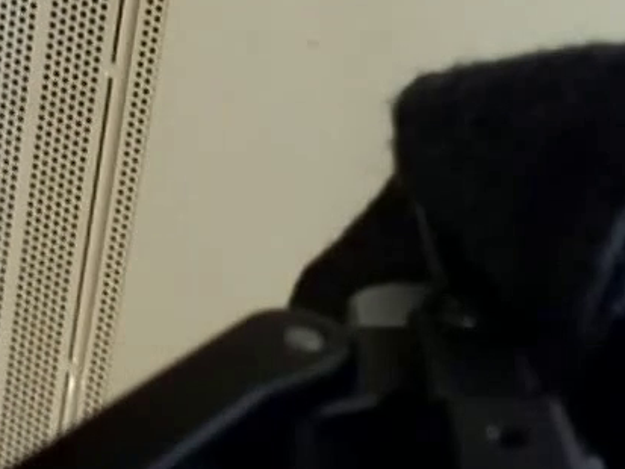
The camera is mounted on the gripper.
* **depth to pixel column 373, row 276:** 16.6 centimetres
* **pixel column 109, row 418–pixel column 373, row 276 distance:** 6.7 centimetres
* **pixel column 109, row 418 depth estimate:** 10.7 centimetres
